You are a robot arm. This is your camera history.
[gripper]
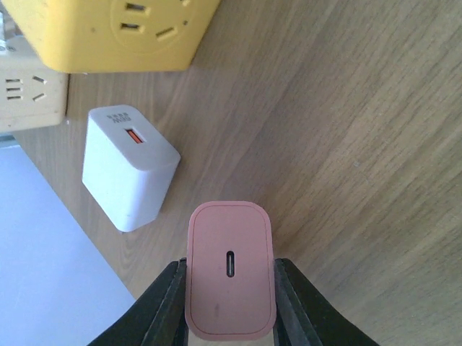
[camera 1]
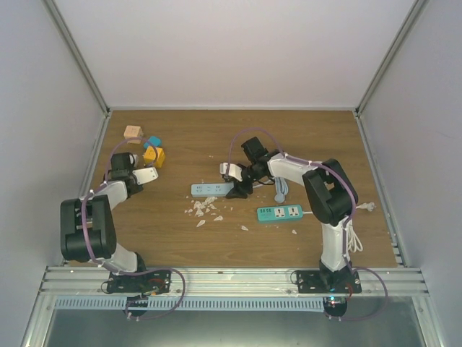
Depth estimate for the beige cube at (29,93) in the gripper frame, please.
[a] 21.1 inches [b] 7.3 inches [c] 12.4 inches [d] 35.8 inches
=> b
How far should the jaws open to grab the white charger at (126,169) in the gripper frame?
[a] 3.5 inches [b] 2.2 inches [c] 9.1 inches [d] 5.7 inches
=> b
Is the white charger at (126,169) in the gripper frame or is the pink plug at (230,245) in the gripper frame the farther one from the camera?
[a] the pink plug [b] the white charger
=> b
